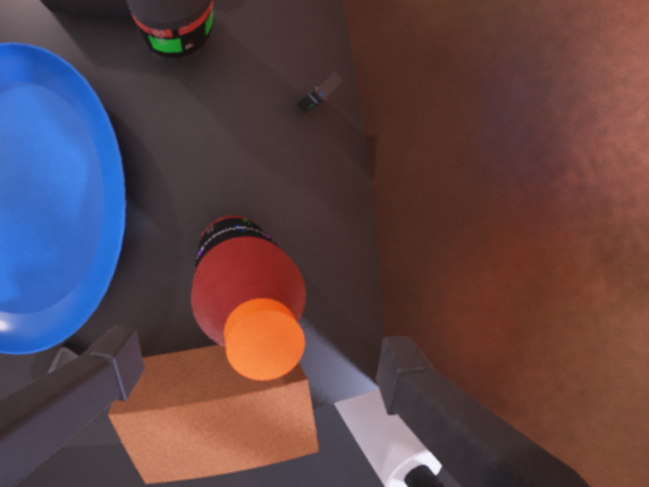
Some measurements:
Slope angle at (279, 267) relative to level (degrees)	64
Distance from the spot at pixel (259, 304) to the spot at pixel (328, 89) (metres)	0.172
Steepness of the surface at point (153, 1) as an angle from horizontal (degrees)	56
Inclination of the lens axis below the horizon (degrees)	68
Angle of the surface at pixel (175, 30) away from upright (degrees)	0
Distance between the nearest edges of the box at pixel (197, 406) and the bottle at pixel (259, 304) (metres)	0.053
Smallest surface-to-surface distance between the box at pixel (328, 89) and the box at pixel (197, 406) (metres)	0.196
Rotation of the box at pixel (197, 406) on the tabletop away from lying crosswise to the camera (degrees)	7
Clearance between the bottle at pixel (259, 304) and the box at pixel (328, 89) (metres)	0.102
